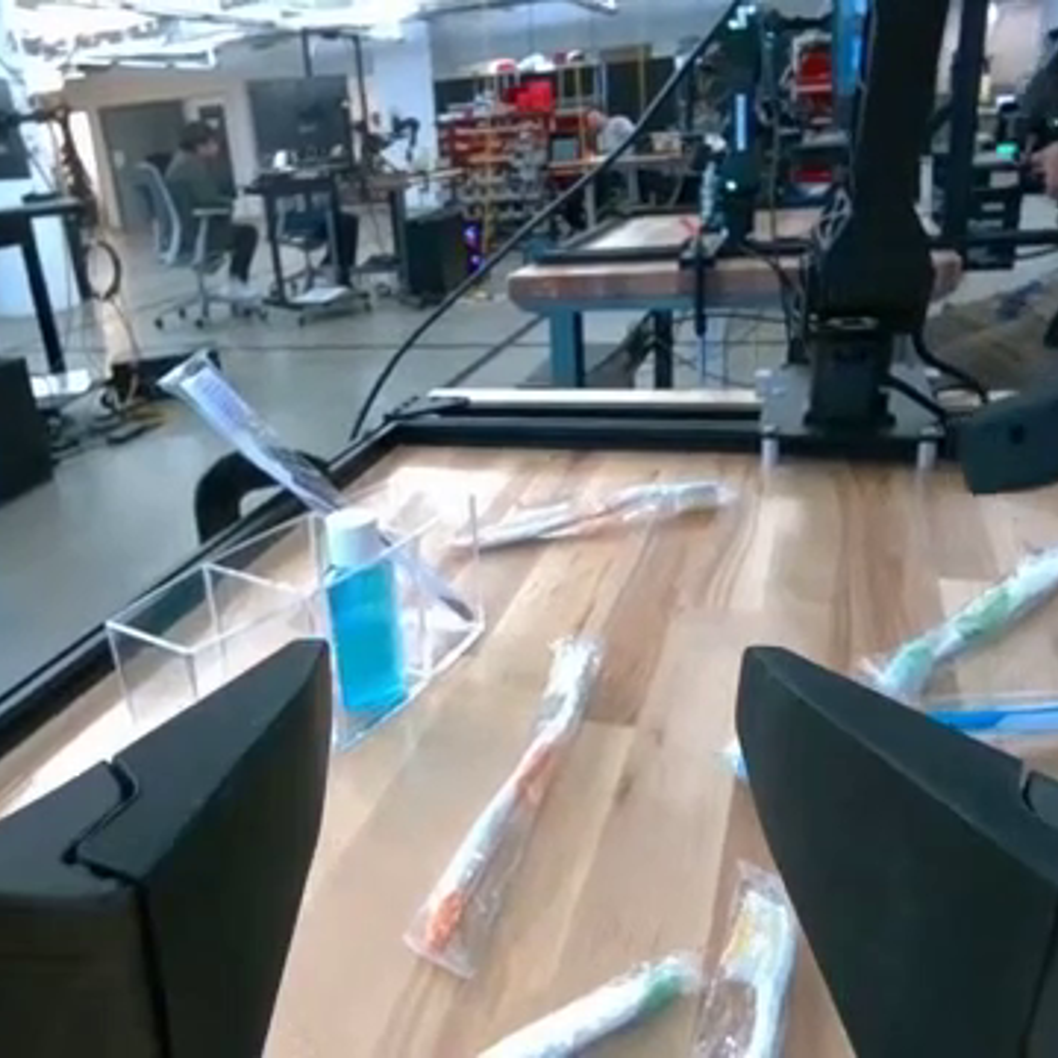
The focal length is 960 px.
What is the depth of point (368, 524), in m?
0.417
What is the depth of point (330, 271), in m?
5.045
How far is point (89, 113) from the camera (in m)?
4.438
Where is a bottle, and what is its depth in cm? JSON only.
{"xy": [360, 598], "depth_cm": 42.3}
